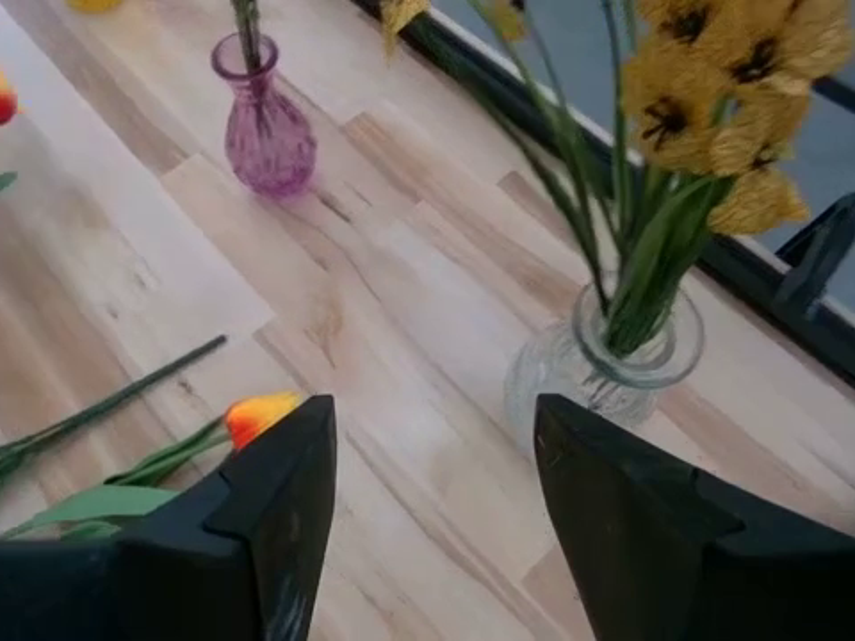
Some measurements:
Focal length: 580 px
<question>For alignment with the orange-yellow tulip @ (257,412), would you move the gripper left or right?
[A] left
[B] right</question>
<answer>A</answer>
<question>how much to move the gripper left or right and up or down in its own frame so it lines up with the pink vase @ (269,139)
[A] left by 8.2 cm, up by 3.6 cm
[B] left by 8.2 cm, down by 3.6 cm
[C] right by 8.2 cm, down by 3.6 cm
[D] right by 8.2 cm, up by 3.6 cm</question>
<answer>A</answer>
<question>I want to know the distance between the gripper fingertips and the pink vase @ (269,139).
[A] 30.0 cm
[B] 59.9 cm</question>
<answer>A</answer>
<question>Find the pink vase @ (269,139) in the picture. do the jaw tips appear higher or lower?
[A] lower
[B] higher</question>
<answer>A</answer>
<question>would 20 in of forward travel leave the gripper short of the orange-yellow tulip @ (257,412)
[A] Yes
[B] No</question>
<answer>B</answer>
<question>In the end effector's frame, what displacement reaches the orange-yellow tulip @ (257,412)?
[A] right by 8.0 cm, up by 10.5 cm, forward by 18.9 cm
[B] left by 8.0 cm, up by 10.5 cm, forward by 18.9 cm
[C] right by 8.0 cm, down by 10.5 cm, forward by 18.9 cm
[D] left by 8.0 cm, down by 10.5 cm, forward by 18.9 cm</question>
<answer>D</answer>
